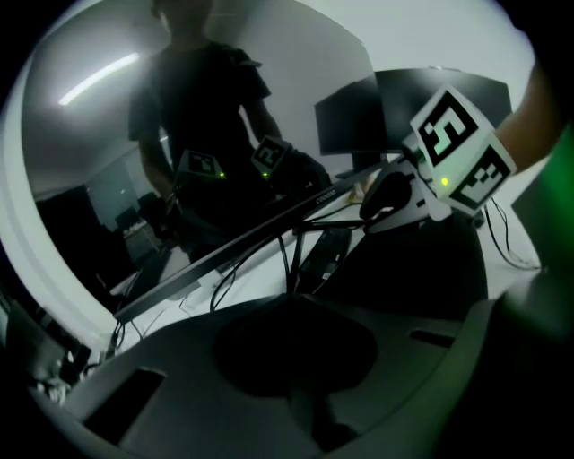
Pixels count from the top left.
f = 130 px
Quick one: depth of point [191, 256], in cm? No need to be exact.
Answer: 11 centimeters
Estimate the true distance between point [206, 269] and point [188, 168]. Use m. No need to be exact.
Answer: 0.10 meters
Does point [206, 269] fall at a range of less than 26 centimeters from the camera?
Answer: yep
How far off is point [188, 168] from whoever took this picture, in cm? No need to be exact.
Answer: 9 centimeters
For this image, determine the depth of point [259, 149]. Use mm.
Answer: 123 millimeters
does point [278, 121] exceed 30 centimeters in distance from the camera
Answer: nope
